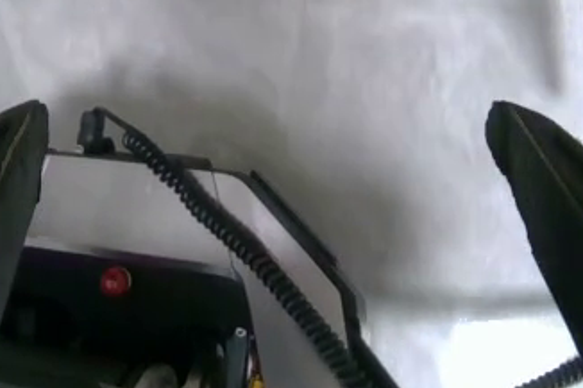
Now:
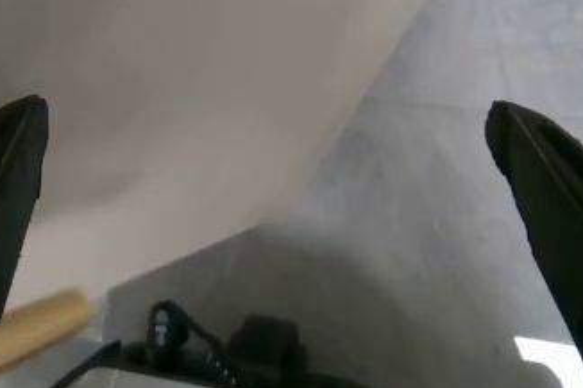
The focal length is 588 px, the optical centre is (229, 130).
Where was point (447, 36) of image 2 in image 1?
out of view
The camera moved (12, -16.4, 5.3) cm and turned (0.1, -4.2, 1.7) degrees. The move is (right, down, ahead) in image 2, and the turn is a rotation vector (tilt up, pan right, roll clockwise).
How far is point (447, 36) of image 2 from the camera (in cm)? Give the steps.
Same point in image 1: out of view, so can't triangulate
Depth by eye ≈ 62.6 cm
